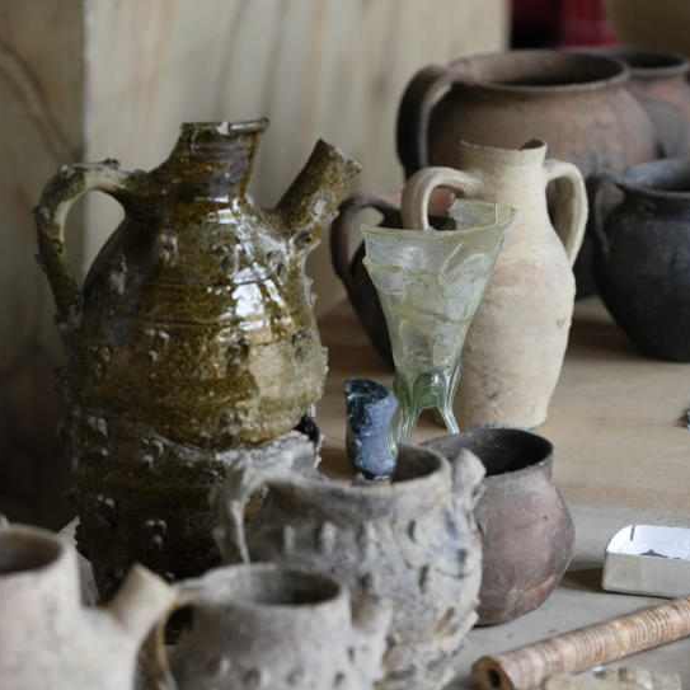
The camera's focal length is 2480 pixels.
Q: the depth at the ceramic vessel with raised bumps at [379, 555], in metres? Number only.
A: 1.150
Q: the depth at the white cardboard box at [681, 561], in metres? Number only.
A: 1.340
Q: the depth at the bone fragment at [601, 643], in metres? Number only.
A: 1.263
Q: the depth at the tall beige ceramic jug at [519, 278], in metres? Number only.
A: 1.567
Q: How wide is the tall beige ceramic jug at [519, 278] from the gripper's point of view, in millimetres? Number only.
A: 109
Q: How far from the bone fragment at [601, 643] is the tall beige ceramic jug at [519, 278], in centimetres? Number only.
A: 36.5
